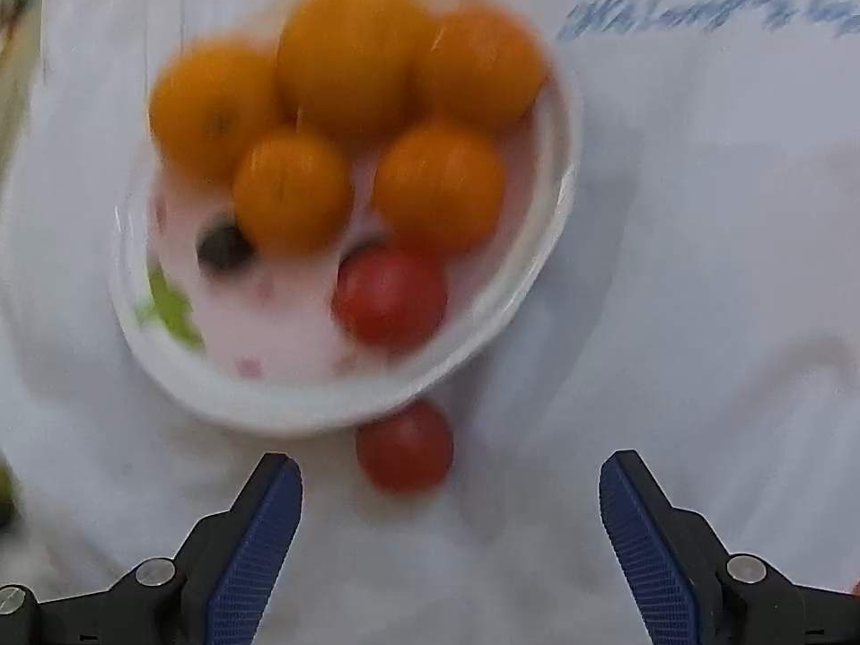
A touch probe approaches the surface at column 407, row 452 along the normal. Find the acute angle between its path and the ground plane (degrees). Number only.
77

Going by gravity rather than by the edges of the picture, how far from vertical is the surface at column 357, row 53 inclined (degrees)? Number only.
57

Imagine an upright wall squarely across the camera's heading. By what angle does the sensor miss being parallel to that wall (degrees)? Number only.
66

